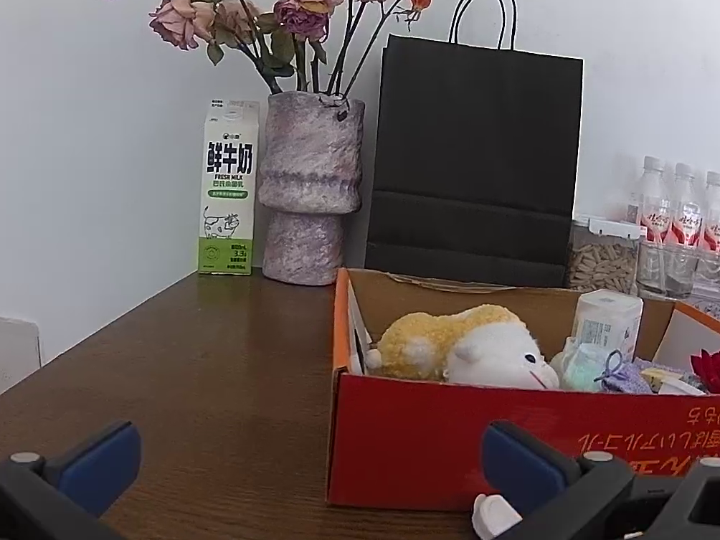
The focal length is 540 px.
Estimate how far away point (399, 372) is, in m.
0.35
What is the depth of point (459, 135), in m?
0.61
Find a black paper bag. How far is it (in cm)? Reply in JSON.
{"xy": [477, 131], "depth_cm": 60.5}
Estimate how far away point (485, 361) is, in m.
0.27
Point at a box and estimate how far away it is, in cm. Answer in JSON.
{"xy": [401, 439], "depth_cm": 22.7}
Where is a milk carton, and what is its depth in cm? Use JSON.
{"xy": [230, 125], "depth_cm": 66.0}
